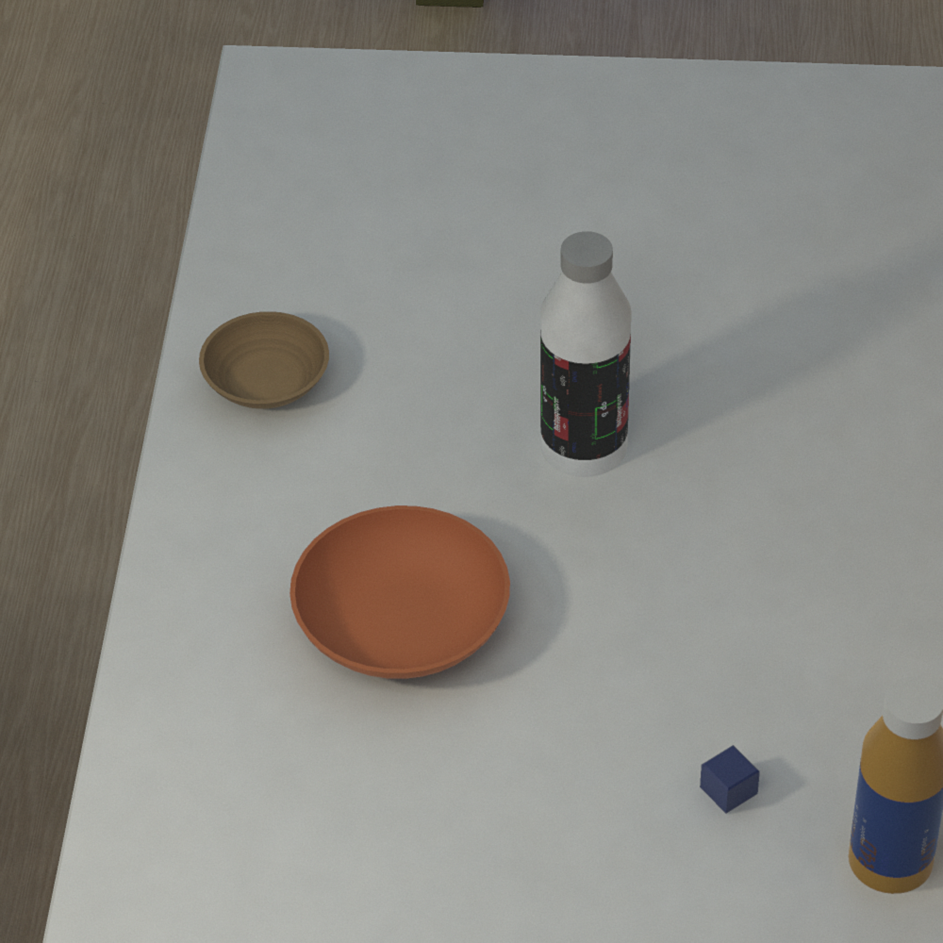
Prompt: Estimate how far from the lens the bottle seen at (585, 361) is. Report lengths in feet. Tell me briefly.
Response: Around 5.6 ft.

Prompt: Judging from the image, how far is the block seen at (729, 779) from the bottle seen at (585, 361)? Report lengths in feet. Tell me briefly.
Response: Approximately 0.9 ft.

Prompt: Find the depth of the block seen at (729, 779). Report lengths in feet. Answer in a sentence.
Response: The depth is 5.3 ft.

Prompt: Between point (716, 742) and point (322, 88), how much farther out is the latter? Report lengths in feet. Tell me briefly.
Response: 1.3 ft behind.

Prompt: How far off is point (585, 327) from whoever took this picture? Report lengths in feet. Answer in a sentence.
Response: Point (585, 327) sits about 5.6 ft away.

Prompt: Can you see whether point (553, 170) or point (40, 742) is farther from the camera? Answer in a sentence.
Response: Point (40, 742) is further away.

Prompt: How far is the bowl seen at (264, 359) from me, looking through this camera? Report lengths in feet. Tell me briefly.
Response: Somewhere near 6.1 ft.

Prompt: Checking: how far is point (493, 547) from my camera right now? Report lengths in feet. Answer in a sentence.
Response: It's about 5.6 ft away.

